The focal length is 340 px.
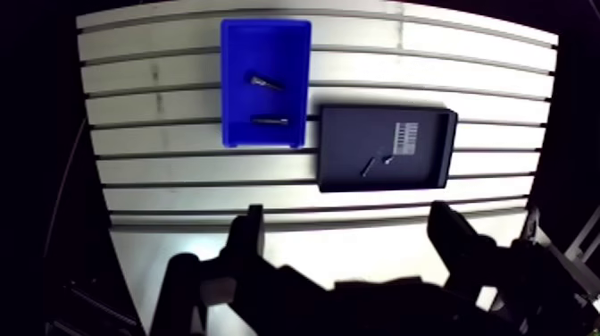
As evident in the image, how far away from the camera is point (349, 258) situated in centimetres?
57.4

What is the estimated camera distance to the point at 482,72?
46.7 centimetres

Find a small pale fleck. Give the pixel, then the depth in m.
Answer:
[387, 161], 0.509 m

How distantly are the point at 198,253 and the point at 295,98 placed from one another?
0.980 feet

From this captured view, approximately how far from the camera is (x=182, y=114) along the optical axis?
0.470 metres

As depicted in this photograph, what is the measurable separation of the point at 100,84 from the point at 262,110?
0.247 m

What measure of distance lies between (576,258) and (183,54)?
9.934 feet

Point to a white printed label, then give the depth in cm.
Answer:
(407, 137), 49.7 cm

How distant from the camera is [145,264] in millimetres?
555

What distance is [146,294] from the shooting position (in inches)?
23.01

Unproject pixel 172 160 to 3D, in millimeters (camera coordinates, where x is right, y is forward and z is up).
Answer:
(-172, 497, 17)

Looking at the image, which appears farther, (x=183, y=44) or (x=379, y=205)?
(x=379, y=205)

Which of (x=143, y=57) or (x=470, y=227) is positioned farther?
(x=143, y=57)

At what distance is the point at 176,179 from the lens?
50.9 cm

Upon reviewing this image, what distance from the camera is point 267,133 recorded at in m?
0.465

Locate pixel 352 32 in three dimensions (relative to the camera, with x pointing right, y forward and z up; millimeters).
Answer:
(89, 438, 191)

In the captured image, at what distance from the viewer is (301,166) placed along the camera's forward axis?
20.24 inches

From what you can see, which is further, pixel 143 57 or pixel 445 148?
pixel 445 148

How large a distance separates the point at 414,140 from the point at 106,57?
0.478 m
